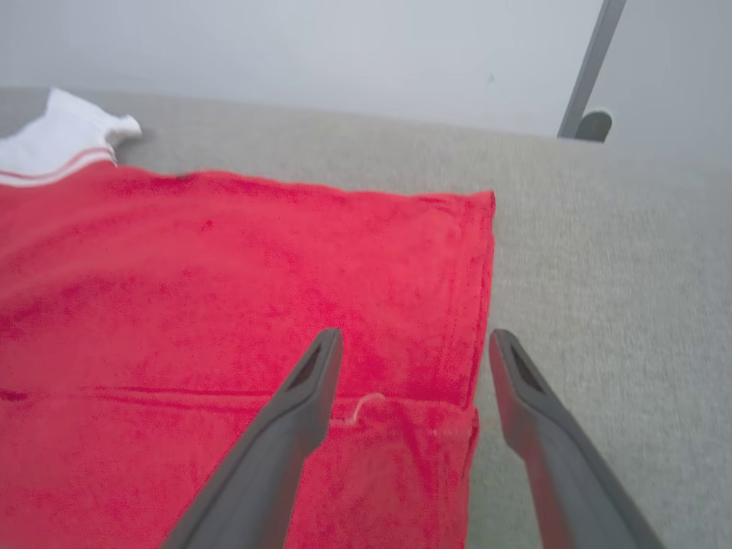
Figure out whether the grey metal post at [595, 62] or the pale wall at [304, 46] is nearer the camera. Answer in a sentence.
In this photo, of the pale wall at [304, 46] and the grey metal post at [595, 62], the one closer to the camera is the grey metal post.
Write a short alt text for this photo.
A robot gripper hovers over a red cloth laid on a grey surface, with a pale wall behind.
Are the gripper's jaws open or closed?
Open
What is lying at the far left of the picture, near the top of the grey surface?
A white cloth with a red stripe
